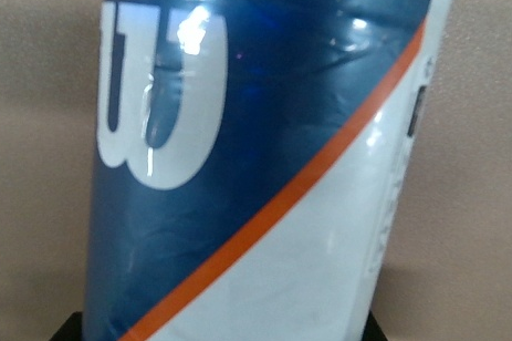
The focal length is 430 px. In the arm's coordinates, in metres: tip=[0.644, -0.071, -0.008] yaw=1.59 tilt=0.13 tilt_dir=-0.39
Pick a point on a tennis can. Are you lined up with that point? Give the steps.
Tennis can: at (259, 173)
Going straight down, the gripper lands at: (223, 318)
Offset right in the picture ≈ 0.015 m
Offset up in the picture ≈ 0.075 m
Picture right, in the arm's axes = (cos(yaw), sin(yaw)) = (cos(1.59), sin(1.59)) = (-0.019, 1.000)
Picture up, in the arm's axes = (-sin(yaw), cos(yaw)) = (-1.000, -0.019)
Move = offset right × picture right + offset up × picture up = 0.015 × (-0.019, 1.000) + 0.075 × (-1.000, -0.019) = (-0.075, 0.014) m
Goal = tip + move = (0.644, -0.071) + (-0.075, 0.014) = (0.569, -0.057) m
Distance to move = √((-0.075)² + 0.014²) = 0.076 m
Lined up (within 0.02 m)? 0.076 ≥ 0.02, so no
